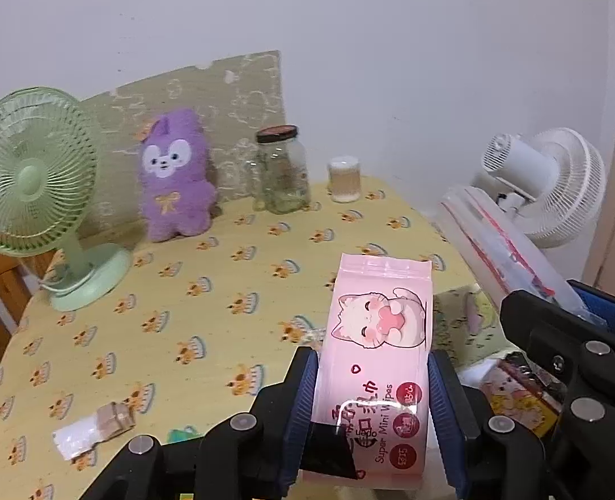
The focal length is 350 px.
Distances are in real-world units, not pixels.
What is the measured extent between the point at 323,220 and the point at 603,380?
514 mm

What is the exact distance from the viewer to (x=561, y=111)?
0.739 metres

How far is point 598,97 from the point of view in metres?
0.732

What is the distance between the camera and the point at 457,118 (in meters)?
0.706

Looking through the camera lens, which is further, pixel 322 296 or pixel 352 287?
pixel 322 296

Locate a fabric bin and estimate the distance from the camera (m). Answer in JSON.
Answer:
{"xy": [456, 318], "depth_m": 0.225}

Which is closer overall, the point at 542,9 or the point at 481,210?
the point at 481,210

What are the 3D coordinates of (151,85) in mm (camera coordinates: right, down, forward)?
(-299, -300, 548)

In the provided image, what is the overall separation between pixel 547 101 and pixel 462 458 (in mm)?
1001

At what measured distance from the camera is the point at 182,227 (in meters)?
0.570

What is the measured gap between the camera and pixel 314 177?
71.0cm

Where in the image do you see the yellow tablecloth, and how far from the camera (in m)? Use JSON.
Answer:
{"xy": [195, 301], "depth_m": 0.423}

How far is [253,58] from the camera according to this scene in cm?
57.1

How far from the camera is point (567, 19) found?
23.52 inches

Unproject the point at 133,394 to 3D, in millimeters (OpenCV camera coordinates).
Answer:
(-184, 141, 304)

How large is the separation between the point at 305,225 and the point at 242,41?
36.3 centimetres

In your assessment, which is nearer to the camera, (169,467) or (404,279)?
(169,467)

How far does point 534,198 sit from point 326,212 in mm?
456

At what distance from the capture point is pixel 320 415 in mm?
105
